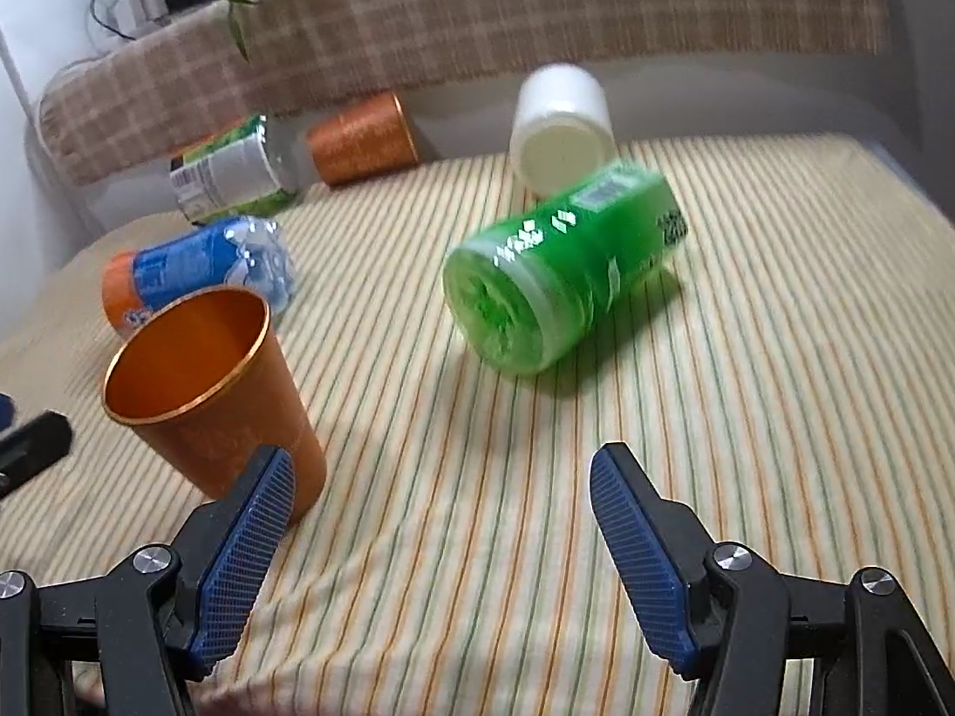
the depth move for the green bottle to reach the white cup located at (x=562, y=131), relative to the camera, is farther
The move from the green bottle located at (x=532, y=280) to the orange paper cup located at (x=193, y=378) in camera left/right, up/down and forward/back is 5.5 inches left, 1.6 inches down and 0.2 inches forward.
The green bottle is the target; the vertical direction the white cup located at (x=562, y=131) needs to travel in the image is down.
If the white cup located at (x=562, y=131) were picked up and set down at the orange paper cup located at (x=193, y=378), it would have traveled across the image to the left.
